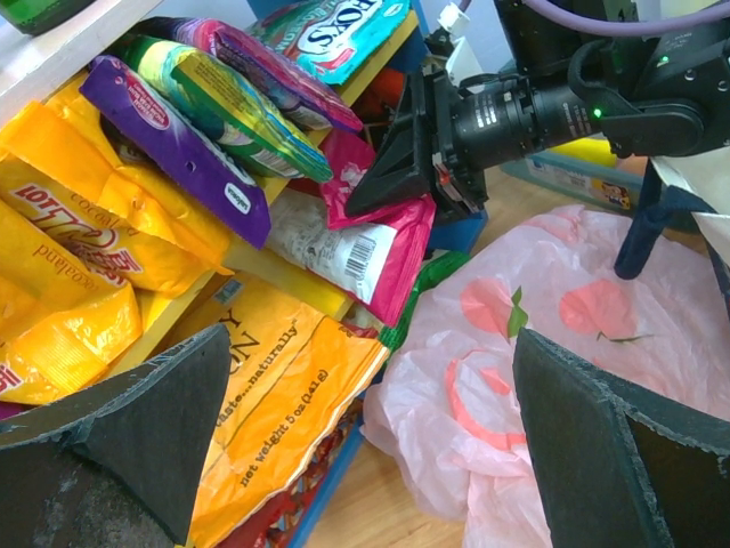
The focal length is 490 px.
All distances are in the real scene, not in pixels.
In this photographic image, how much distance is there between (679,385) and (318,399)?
26.3 cm

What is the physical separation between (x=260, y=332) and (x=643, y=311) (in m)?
0.30

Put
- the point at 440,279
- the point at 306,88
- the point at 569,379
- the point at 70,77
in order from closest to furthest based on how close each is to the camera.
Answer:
1. the point at 569,379
2. the point at 70,77
3. the point at 306,88
4. the point at 440,279

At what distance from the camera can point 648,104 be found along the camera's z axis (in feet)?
0.90

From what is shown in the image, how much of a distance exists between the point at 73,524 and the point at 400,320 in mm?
365

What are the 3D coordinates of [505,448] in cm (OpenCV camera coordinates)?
(9.2, 11.4, 31.9)

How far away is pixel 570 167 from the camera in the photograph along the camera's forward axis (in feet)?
1.68

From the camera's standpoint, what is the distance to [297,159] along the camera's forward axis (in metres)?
0.31

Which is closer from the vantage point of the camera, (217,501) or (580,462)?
(580,462)

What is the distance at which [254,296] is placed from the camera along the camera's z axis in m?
0.39

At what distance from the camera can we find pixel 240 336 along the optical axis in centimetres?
37.6

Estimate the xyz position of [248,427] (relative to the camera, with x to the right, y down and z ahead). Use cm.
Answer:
(-8.0, 10.5, 33.8)

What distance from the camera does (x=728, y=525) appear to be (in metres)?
0.06

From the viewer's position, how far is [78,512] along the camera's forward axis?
2.86 inches

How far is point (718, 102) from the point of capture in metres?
0.26

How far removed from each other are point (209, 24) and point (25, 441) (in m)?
0.26

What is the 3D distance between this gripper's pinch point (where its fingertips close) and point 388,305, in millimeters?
241

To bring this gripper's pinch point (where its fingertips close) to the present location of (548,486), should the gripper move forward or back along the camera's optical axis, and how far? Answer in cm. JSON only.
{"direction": "back", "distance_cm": 3.2}

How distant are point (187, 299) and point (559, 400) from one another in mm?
251

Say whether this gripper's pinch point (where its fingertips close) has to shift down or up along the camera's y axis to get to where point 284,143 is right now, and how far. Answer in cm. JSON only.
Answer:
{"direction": "up", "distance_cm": 9.8}

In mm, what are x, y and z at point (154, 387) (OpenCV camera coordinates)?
(-42, 22, 98)

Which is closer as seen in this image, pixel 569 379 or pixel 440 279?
pixel 569 379

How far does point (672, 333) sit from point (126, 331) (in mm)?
387

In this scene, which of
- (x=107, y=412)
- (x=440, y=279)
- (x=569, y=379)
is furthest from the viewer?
(x=440, y=279)

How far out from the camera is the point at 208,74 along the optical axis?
0.25 metres

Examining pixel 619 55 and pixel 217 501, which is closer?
pixel 619 55

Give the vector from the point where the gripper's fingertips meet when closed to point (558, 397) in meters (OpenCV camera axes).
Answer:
(0.043, 0.010, -0.038)
